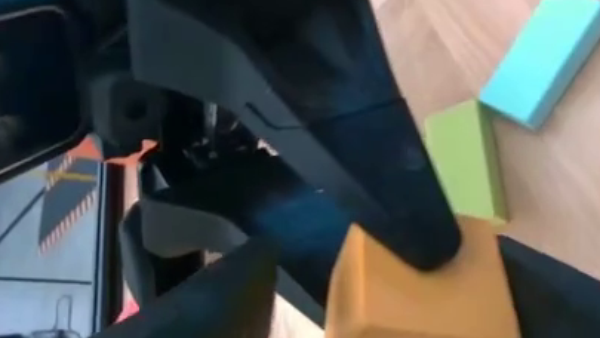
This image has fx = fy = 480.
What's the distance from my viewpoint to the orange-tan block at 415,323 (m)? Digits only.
0.081
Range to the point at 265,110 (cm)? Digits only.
9.9
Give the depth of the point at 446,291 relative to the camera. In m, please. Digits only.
0.085
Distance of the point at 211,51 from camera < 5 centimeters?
no
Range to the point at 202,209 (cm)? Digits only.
13.6
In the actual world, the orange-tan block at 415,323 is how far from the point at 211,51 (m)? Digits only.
0.067
